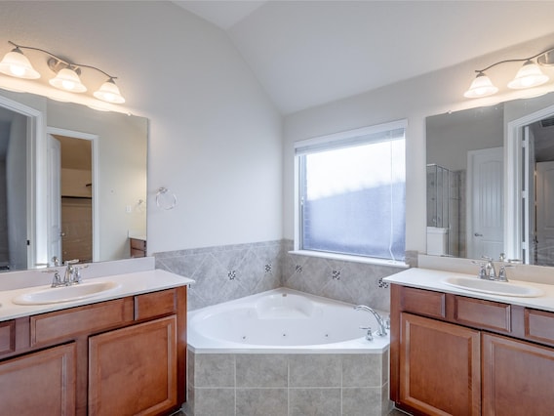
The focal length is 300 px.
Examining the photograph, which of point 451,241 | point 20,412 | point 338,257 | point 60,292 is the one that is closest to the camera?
point 20,412

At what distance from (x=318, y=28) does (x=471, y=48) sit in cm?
119

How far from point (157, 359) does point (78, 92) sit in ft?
6.27

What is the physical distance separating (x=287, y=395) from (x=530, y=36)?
2.90 metres

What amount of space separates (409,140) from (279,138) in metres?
1.47

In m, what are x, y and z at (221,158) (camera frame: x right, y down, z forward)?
(-0.54, -0.48, 2.94)

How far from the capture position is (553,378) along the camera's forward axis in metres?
1.51

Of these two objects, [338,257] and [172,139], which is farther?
[338,257]

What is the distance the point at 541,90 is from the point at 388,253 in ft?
5.40

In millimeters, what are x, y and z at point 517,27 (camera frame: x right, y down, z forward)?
(1620, -1211, 1994)

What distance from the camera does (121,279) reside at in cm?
210

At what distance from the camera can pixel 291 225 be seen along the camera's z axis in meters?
3.46

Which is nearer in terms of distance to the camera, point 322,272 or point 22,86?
point 22,86

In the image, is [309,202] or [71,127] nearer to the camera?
[71,127]

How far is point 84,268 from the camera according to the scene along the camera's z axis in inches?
82.5

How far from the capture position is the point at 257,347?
2.00 m

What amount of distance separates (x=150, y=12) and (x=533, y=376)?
352 centimetres

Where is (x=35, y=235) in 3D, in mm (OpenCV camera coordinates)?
(-1551, 179, 1947)

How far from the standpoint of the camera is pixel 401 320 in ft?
6.72

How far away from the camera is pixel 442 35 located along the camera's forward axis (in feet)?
7.24

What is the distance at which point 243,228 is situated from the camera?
10.2 feet

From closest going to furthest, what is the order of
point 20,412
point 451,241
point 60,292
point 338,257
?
point 20,412, point 60,292, point 451,241, point 338,257

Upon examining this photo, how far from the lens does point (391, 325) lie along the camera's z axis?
6.92 ft
